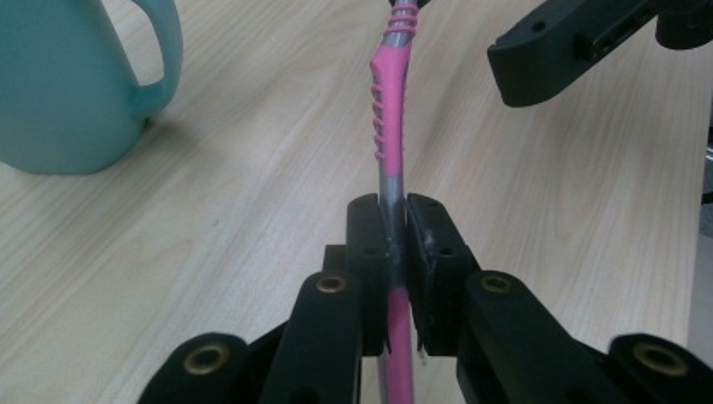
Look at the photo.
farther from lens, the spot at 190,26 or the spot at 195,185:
spot at 190,26
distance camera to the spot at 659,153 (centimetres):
23
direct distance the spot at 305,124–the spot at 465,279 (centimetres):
17
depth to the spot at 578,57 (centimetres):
9
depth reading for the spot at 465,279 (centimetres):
7
